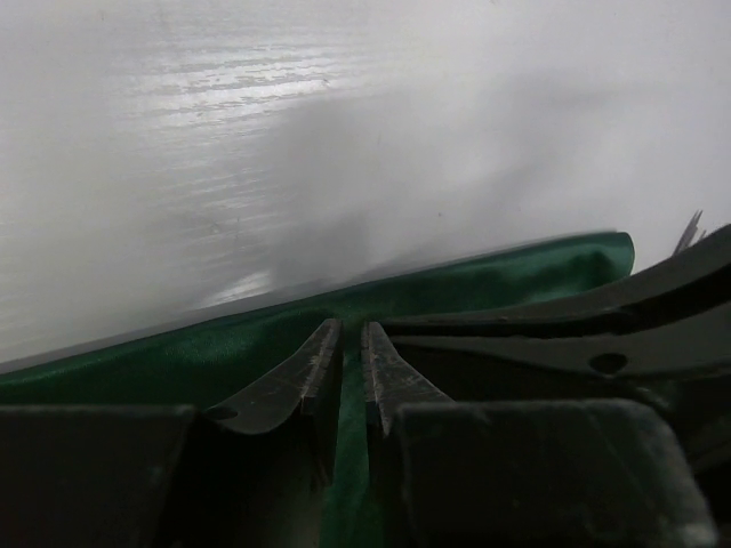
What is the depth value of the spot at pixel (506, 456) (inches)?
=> 1.2
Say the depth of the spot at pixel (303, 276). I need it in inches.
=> 7.2
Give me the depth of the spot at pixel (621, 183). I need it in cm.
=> 31.2
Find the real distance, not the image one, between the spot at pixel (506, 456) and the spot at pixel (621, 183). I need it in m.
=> 0.337
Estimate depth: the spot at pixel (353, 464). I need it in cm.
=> 20.8
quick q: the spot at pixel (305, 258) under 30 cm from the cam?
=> Yes.
